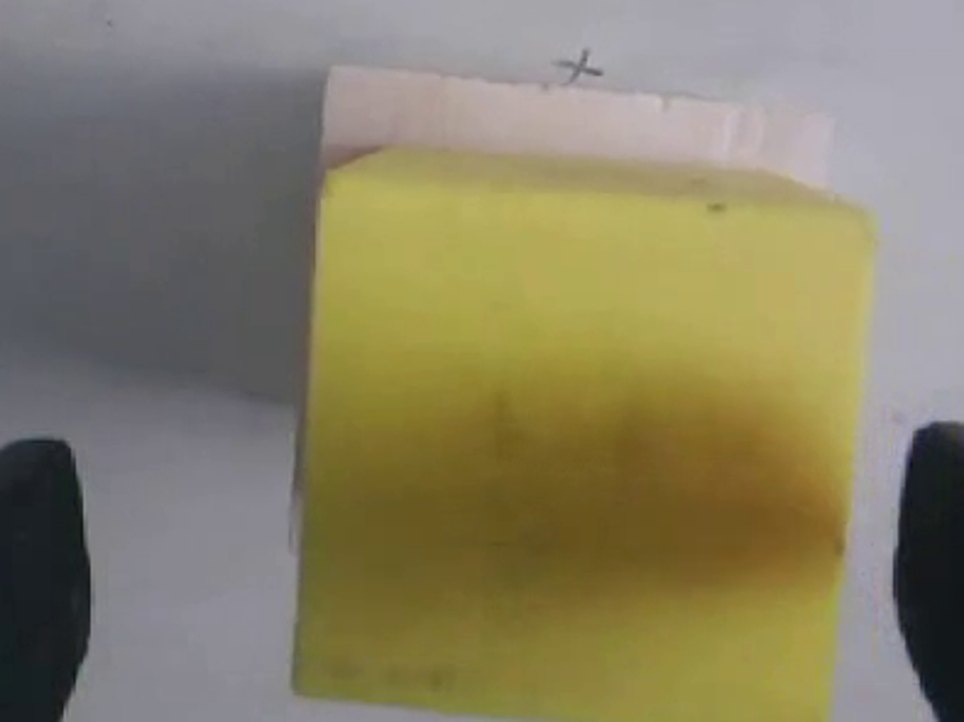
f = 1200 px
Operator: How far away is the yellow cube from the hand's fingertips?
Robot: 19mm
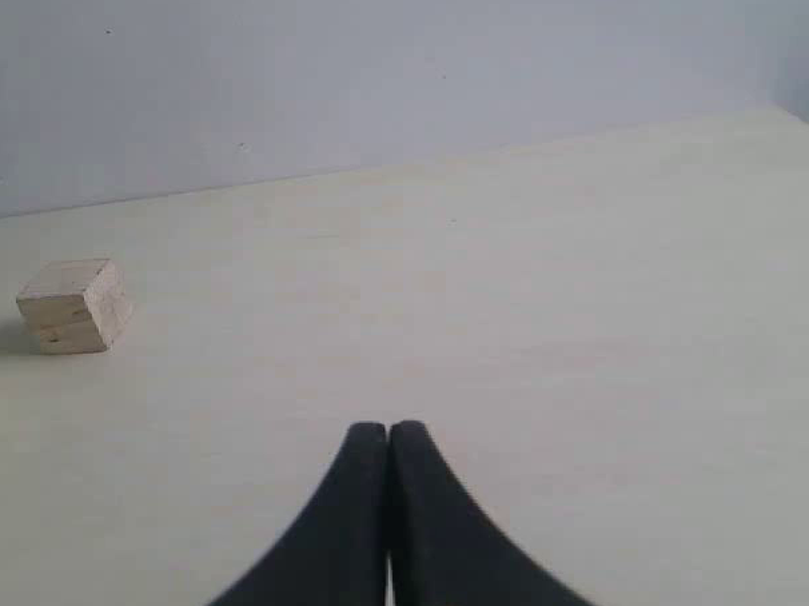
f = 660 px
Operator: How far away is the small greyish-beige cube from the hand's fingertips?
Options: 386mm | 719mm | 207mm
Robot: 386mm
